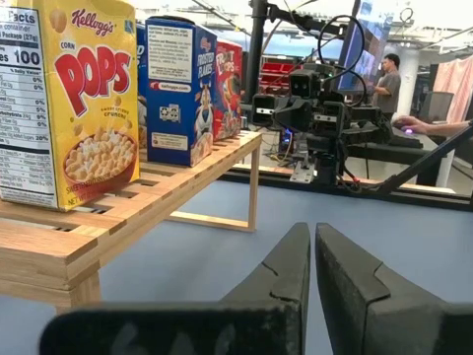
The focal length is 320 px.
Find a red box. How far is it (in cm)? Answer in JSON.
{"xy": [227, 111], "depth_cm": 38.7}
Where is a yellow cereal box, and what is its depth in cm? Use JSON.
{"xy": [58, 44], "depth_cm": 15.5}
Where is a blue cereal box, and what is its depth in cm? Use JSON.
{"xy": [180, 42], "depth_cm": 25.3}
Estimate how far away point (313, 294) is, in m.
0.390
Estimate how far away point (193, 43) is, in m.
0.255
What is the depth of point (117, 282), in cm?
38.1
